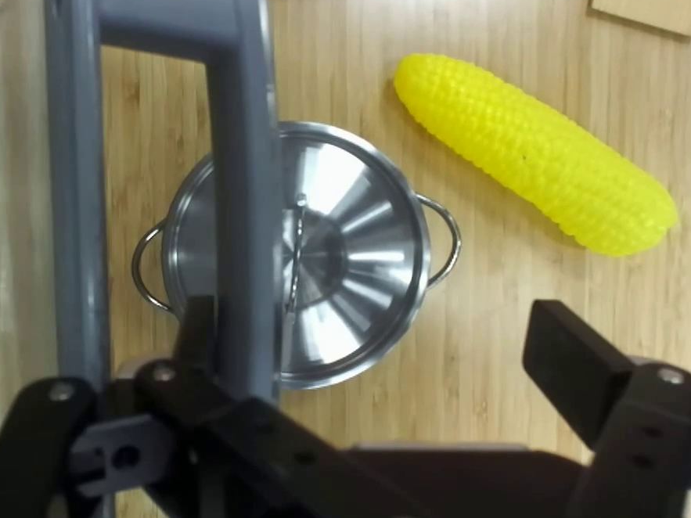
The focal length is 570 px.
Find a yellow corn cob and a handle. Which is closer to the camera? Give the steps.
Yellow corn cob: at (611, 207), depth ≈ 27.6 cm
Handle: at (455, 254), depth ≈ 31.6 cm
Compare the depths: 27.6 < 31.6
Closer: yellow corn cob
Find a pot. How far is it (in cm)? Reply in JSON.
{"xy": [358, 285], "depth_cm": 25.9}
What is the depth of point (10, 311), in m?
0.325
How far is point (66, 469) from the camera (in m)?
0.090
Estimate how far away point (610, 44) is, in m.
0.311
